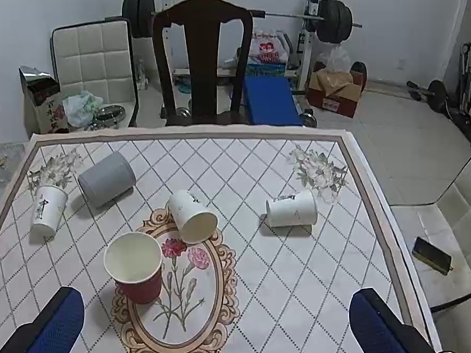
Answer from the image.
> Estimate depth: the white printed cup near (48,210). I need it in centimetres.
58.7 centimetres
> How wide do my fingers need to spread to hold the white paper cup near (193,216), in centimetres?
6.8 centimetres
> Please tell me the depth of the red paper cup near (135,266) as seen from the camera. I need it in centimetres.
47.5 centimetres
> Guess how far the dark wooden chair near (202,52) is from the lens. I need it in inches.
50.0 inches
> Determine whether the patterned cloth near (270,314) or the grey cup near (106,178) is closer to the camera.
the patterned cloth
